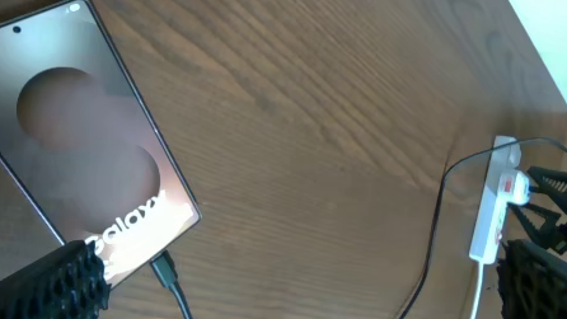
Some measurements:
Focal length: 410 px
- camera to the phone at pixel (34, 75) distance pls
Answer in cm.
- Approximately 21.1 centimeters.
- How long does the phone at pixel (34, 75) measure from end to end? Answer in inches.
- About 6.2 inches, I think.
